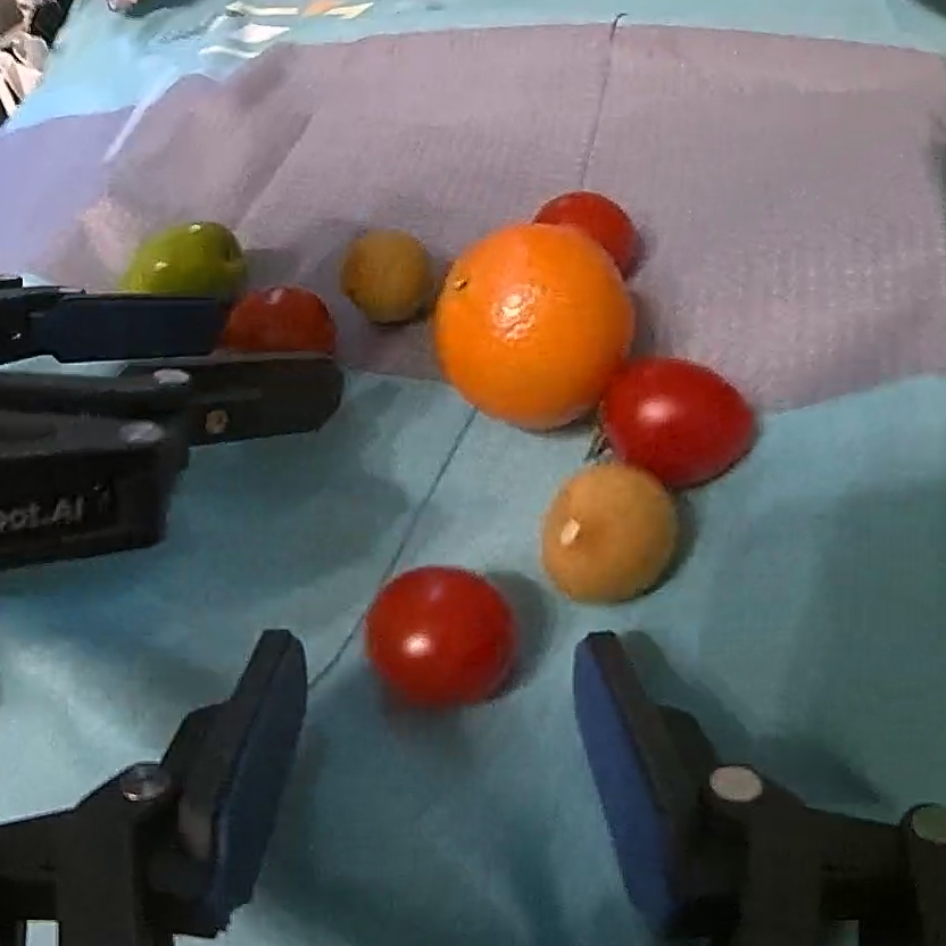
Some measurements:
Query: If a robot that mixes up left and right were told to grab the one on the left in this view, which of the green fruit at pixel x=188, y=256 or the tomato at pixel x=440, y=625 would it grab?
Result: the tomato
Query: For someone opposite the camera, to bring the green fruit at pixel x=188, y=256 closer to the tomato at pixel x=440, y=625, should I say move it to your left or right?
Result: left
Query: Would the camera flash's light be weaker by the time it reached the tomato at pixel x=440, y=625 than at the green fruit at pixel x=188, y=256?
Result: no
